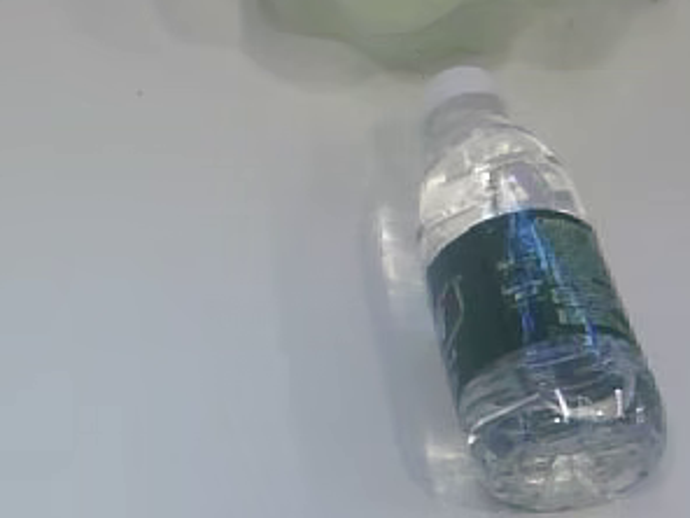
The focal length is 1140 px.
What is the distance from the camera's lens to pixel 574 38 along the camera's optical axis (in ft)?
1.82

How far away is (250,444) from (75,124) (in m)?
0.18

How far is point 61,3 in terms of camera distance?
55.2 cm

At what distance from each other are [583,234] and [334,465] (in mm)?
113

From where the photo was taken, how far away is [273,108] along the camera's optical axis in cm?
51.1

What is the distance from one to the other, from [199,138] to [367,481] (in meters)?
0.18

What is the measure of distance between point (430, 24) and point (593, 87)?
0.08 meters

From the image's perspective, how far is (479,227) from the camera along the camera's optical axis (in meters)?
0.40

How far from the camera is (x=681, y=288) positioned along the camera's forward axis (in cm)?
45.4

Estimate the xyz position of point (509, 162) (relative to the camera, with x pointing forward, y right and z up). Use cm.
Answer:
(41.4, 5.6, 3.3)

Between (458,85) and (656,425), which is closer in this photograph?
(656,425)

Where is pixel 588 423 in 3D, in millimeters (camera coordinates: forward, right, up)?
(347, 71, -49)

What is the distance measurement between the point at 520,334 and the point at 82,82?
251 millimetres

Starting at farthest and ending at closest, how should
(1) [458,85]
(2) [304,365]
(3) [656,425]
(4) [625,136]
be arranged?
(4) [625,136] > (1) [458,85] > (2) [304,365] > (3) [656,425]

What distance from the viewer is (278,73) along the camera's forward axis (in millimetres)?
526

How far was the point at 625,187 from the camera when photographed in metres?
0.49

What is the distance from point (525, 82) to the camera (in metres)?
0.53

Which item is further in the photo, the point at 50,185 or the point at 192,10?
the point at 192,10

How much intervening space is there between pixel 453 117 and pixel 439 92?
1.5cm

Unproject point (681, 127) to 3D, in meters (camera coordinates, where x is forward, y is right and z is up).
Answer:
(0.517, 0.141, 0.055)

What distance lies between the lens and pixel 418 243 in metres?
0.46

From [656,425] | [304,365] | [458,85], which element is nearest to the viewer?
[656,425]

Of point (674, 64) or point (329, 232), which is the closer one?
point (329, 232)
